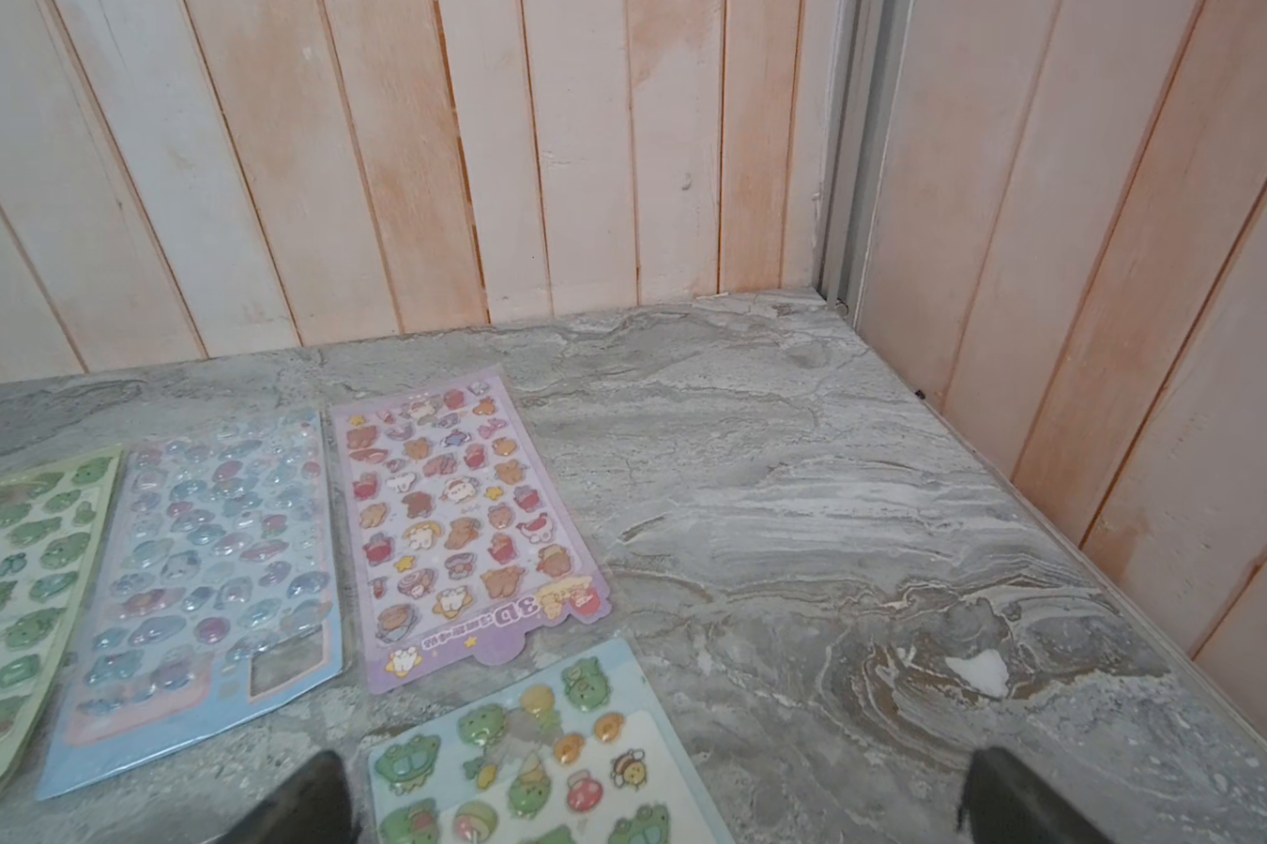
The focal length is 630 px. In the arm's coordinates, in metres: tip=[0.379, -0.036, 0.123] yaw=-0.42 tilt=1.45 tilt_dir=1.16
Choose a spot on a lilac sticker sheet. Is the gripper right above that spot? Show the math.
Lilac sticker sheet: pixel (472, 555)
Spot straight below the gripper: below the picture
Gap right in the picture: about -0.095 m
Gap up in the picture: about 0.157 m
Picture right, in the arm's axes = (cos(yaw), sin(yaw)) = (cos(-0.42), sin(-0.42)) = (0.913, -0.408)
Picture up, in the arm's axes = (-sin(yaw), cos(yaw)) = (0.408, 0.913)
Move = gap right * picture right + gap up * picture up = -0.095 * (0.913, -0.408) + 0.157 * (0.408, 0.913) = (-0.023, 0.182) m
New position = tip + move = (0.379, -0.036) + (-0.023, 0.182) = (0.356, 0.146) m
Length of the move = sqrt((-0.023)^2 + 0.182^2) = 0.183 m
Lined up (within 0.02 m)? 0.183 >= 0.02, so no
